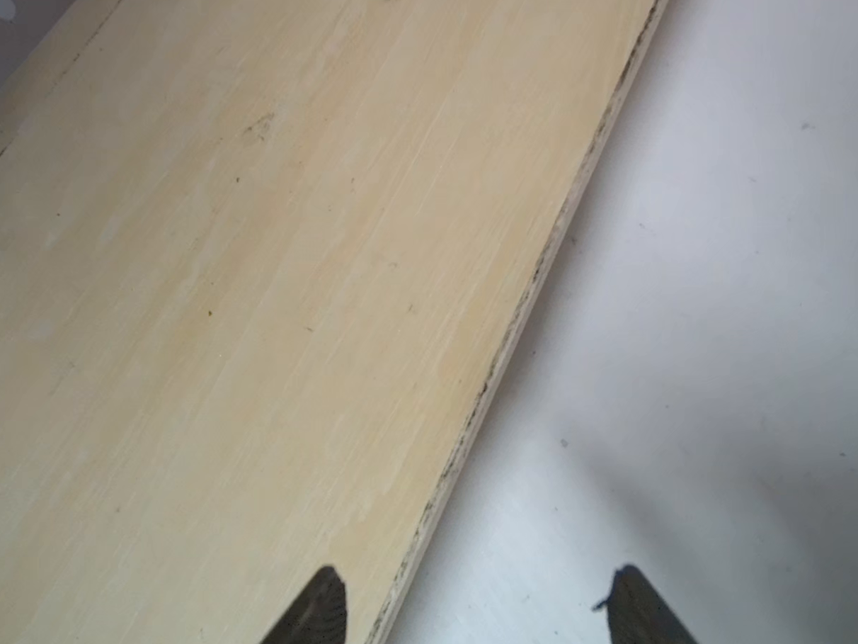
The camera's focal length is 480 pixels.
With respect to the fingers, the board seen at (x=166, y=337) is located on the left.
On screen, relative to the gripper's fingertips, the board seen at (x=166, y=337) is higher.
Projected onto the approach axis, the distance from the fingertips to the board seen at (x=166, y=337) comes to 10.8 centimeters.
